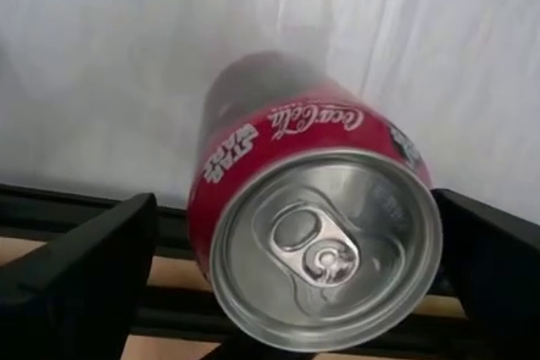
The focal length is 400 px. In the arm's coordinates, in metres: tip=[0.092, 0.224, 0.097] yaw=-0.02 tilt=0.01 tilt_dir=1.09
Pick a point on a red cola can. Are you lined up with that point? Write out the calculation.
Red cola can: pixel (321, 231)
Spot straight below the gripper: (297, 209)
Error right in the picture ≈ 0.003 m
Error up in the picture ≈ 0.005 m (measured parallel to the ground, though from here the point appears below the landing spot)
Picture right, in the arm's axes = (cos(yaw), sin(yaw)) = (cos(-0.02), sin(-0.02)) = (1.000, -0.020)
Picture up, in the arm's axes = (-sin(yaw), cos(yaw)) = (0.020, 1.000)
Move = error right × picture right + error up × picture up = 0.003 × (1.000, -0.020) + 0.005 × (0.020, 1.000) = (0.003, 0.005) m
Goal = tip + move = (0.092, 0.224) + (0.003, 0.005) = (0.095, 0.229) m
Length of the move = √(0.003² + 0.005²) = 0.006 m
Lined up (within 0.02 m)? 0.006 < 0.02, so yes
